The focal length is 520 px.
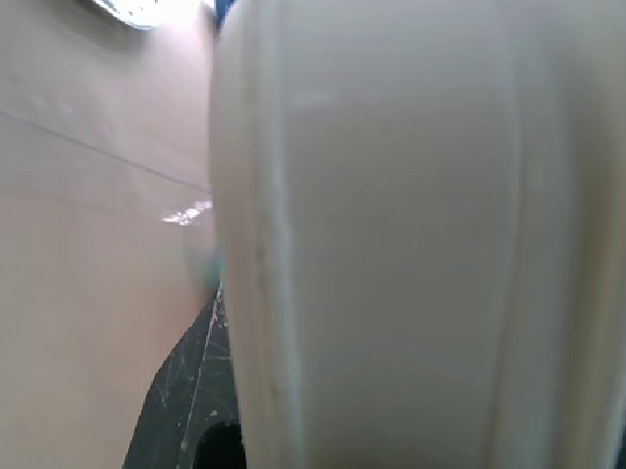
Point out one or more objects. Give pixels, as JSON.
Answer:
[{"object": "white box", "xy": [441, 241]}]

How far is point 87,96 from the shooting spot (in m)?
0.297

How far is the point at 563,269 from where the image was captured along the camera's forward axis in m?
0.052

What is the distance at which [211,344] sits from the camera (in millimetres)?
71

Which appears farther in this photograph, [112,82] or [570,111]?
[112,82]

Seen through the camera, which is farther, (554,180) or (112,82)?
(112,82)

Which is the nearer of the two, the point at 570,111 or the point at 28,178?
the point at 570,111

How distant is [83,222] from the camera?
25.2cm

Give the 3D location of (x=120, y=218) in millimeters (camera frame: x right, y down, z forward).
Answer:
(-105, -9, 282)

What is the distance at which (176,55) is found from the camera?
0.446 meters

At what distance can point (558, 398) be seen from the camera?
5.6 centimetres

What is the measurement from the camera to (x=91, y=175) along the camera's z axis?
272 millimetres

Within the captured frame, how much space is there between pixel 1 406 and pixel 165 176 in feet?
0.645

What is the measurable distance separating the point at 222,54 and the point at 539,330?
43mm

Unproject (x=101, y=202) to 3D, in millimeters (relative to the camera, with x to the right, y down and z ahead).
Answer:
(-111, -17, 272)

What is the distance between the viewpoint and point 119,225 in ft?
0.912

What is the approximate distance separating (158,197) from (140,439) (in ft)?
0.921
